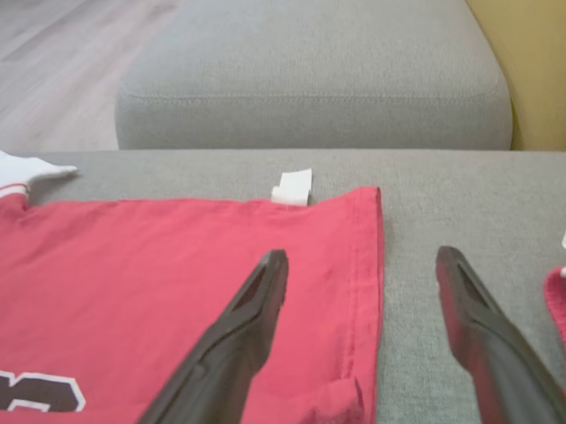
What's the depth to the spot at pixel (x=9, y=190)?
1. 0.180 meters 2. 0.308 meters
2. 0.308 meters

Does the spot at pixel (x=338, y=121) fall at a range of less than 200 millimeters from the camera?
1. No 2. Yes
1. No

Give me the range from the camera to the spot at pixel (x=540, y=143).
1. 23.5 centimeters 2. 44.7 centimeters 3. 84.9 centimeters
2. 44.7 centimeters

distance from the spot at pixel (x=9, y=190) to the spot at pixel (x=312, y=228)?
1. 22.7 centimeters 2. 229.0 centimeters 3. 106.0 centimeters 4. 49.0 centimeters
1. 22.7 centimeters

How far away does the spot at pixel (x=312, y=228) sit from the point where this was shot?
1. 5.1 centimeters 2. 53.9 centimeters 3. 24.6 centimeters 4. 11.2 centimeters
3. 24.6 centimeters

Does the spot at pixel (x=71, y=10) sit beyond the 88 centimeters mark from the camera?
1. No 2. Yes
2. Yes

